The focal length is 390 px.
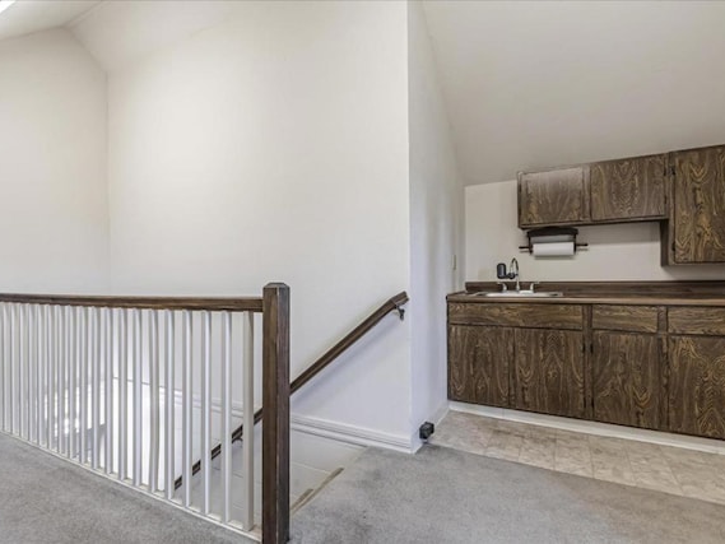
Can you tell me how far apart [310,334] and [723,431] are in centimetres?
253

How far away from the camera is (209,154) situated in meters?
3.26

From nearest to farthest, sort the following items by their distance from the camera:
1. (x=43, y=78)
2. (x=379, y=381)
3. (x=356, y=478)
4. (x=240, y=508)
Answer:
(x=356, y=478) < (x=379, y=381) < (x=240, y=508) < (x=43, y=78)

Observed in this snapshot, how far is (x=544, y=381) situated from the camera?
2.78m

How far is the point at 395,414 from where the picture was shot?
94.1 inches

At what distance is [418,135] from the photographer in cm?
251

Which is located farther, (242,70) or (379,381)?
(242,70)

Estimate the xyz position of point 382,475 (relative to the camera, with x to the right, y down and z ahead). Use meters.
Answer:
(0.11, 1.08, 2.07)

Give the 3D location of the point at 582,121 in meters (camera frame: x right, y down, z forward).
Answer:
(1.63, -1.11, 2.93)

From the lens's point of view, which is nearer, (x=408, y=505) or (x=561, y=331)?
(x=408, y=505)

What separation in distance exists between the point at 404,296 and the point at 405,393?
0.59 metres

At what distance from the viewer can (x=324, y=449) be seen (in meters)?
2.65

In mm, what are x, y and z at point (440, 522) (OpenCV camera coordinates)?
(330, 1070, 1677)

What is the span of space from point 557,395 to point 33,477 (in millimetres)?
3188

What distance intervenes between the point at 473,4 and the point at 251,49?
5.36 feet

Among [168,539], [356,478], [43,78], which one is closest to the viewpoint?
[168,539]

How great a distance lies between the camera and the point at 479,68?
9.21 feet

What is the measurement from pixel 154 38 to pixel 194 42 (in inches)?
18.3

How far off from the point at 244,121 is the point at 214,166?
1.49ft

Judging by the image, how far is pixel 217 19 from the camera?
10.4 feet

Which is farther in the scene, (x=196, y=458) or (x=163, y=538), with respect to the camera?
(x=196, y=458)

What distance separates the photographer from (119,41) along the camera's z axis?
363cm

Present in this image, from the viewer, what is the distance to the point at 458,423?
2.83 m
